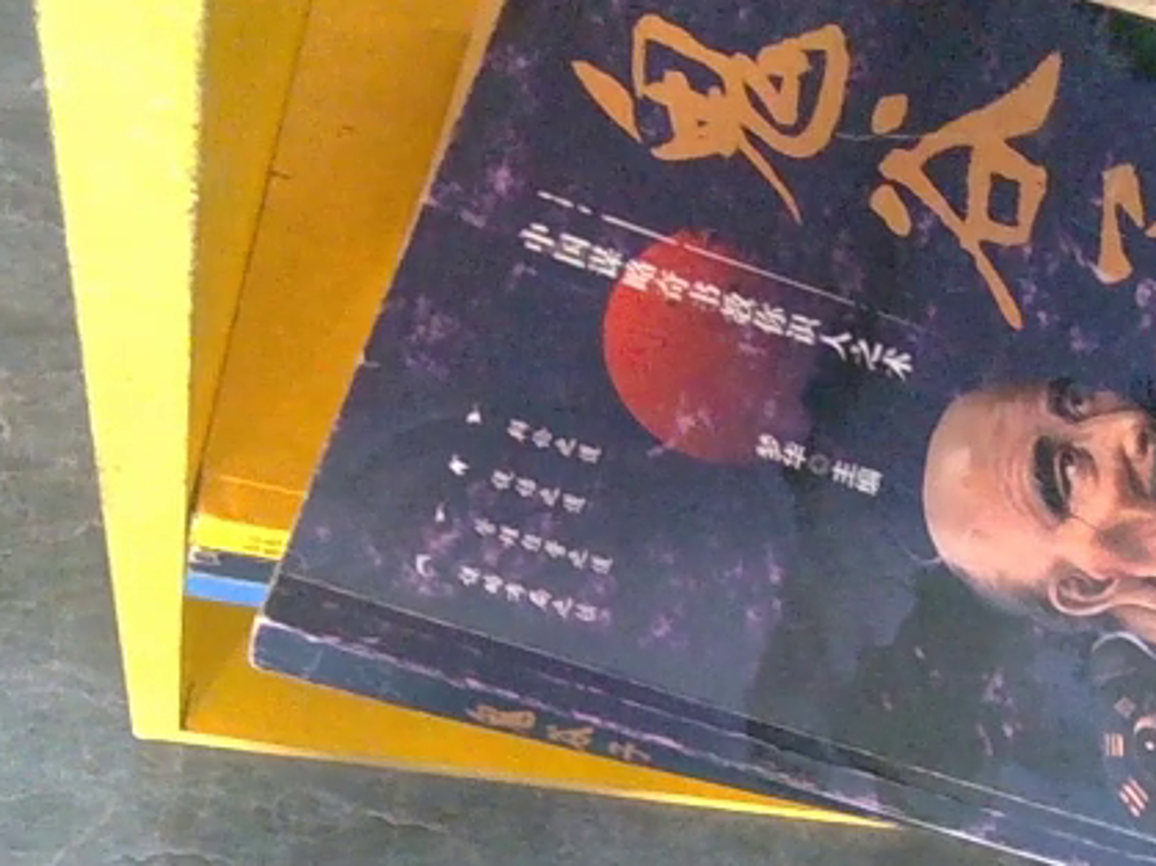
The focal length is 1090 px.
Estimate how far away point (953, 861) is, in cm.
40.7
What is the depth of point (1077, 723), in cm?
17.8
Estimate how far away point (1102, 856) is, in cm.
17.6
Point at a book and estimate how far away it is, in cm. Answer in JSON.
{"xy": [917, 379], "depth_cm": 18.2}
